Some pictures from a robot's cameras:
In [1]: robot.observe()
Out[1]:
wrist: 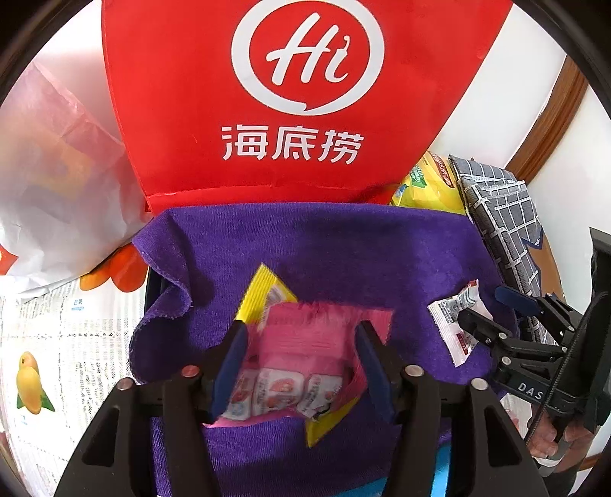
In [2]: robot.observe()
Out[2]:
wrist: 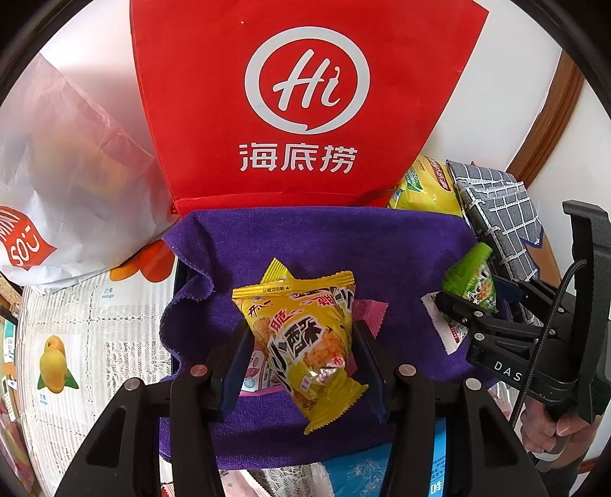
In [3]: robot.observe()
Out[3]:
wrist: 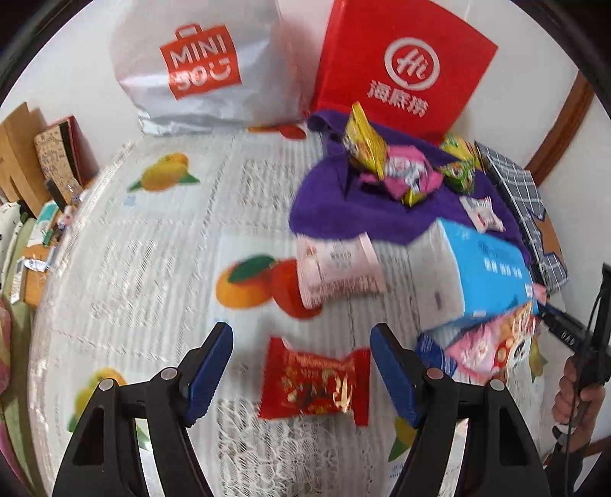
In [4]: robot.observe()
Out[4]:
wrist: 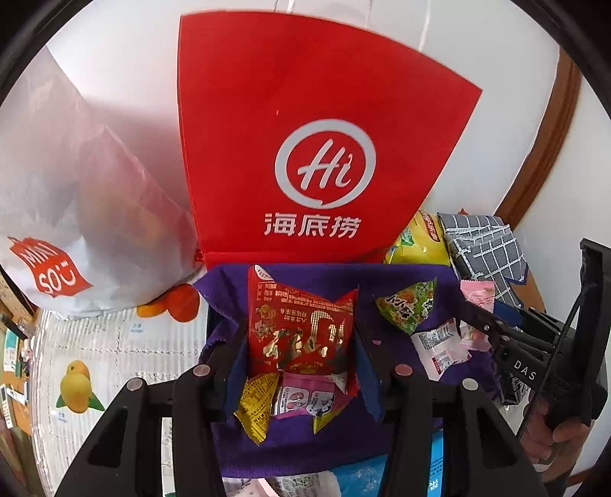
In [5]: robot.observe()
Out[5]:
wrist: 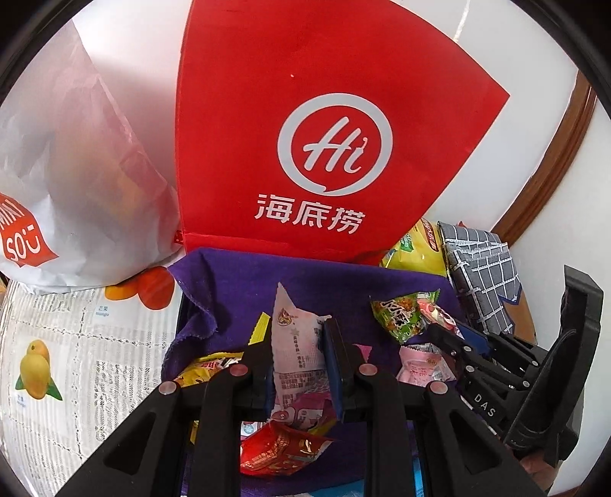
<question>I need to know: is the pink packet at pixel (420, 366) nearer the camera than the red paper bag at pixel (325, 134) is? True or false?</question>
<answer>false</answer>
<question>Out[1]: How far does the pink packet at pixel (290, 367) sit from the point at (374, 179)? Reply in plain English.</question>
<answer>15.8 centimetres or so.</answer>
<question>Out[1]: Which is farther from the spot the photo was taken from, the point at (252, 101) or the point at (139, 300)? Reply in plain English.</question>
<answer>The farther one is the point at (139, 300).</answer>
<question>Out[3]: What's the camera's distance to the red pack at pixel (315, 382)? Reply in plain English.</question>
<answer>I'd say 12.7 centimetres.</answer>
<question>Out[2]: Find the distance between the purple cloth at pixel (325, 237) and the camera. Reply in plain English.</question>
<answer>Roughly 23.5 centimetres from the viewpoint.</answer>
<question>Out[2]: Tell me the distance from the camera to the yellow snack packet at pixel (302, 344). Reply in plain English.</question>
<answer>9.0 centimetres, roughly.</answer>
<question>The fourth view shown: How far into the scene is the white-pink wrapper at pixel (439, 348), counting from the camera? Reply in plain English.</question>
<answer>About 23.6 centimetres from the camera.</answer>
